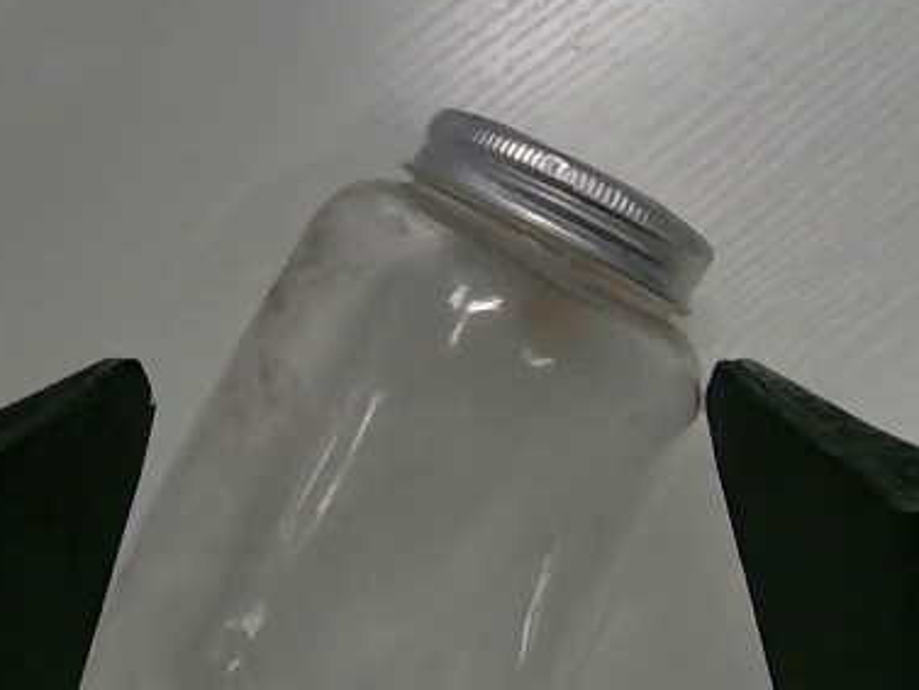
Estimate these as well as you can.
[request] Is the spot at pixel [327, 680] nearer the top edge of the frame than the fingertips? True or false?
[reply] false
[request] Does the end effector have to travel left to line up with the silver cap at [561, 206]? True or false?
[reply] false
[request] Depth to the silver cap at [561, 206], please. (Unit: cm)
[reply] 14.6
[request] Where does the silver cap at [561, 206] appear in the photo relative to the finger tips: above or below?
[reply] above
